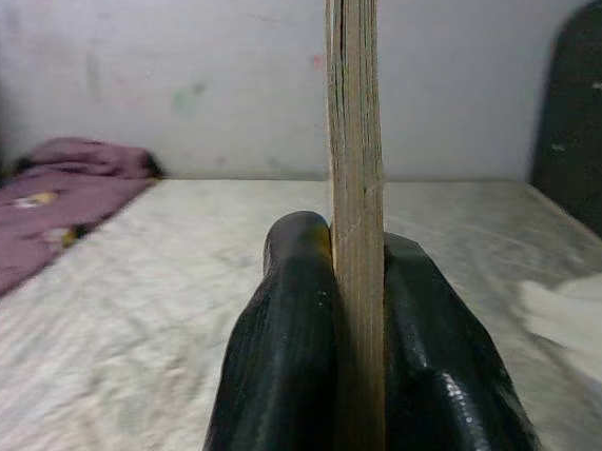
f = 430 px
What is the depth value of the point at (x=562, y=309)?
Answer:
I'd say 65.1 centimetres.
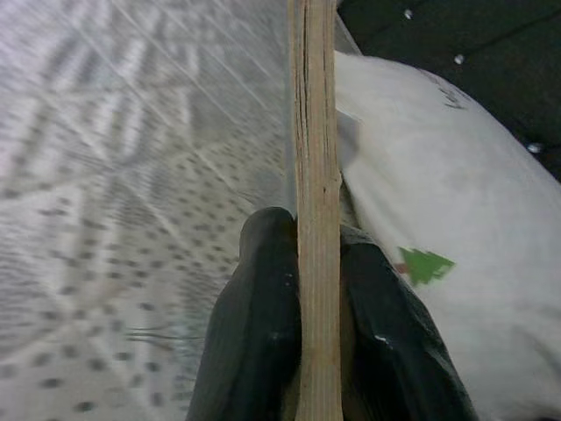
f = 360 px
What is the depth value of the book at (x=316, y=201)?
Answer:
I'd say 6.7 centimetres.
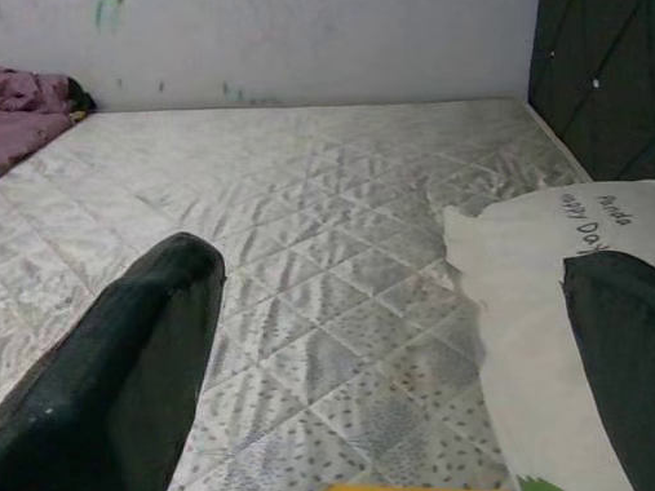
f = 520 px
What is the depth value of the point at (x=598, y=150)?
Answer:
I'd say 98.8 centimetres.
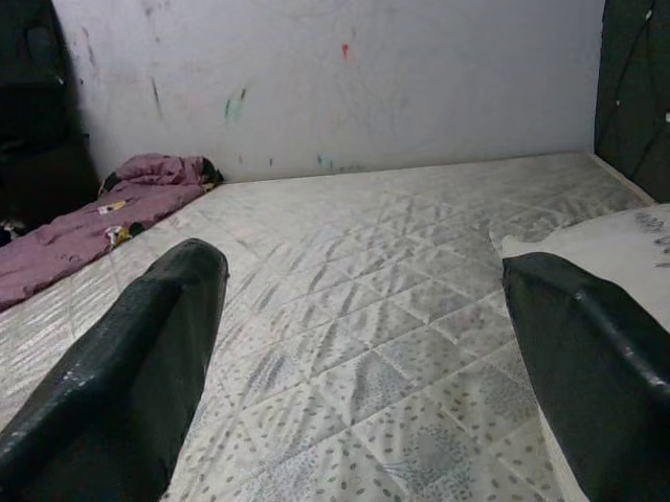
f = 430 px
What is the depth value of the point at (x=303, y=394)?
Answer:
I'd say 52.8 centimetres.
